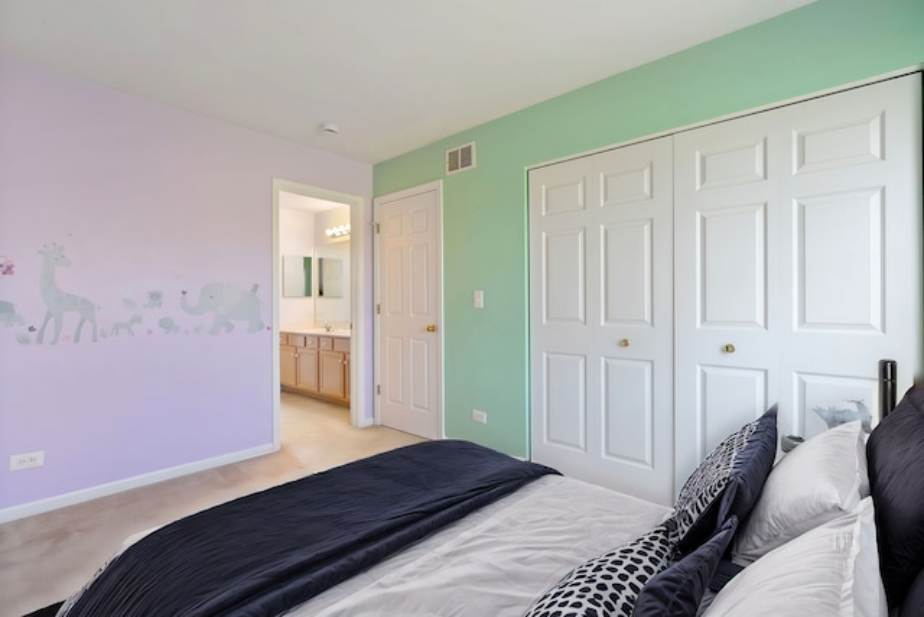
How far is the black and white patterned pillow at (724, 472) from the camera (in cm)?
108.7
